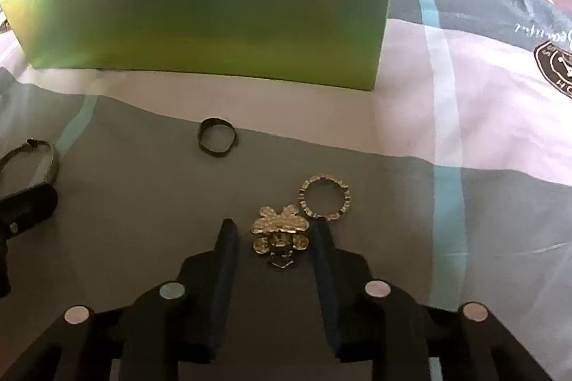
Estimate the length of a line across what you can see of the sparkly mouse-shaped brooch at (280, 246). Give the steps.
True size: about 2.3 cm
Endpoints: (278, 211), (282, 269)
Size in the image = sqrt((282 - 278)^2 + (269 - 211)^2) = 58 px
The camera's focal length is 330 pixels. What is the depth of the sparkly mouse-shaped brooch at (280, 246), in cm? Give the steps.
Distance = focal length * true size / size in the image = 330 * 2.3 / 58 = 13.1 cm
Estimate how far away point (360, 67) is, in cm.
16.5
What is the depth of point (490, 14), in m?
0.236
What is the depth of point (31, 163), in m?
0.157
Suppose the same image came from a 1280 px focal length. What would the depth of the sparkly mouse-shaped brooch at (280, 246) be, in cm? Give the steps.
Distance = focal length * true size / size in the image = 1280 * 2.3 / 58 = 50.8 cm
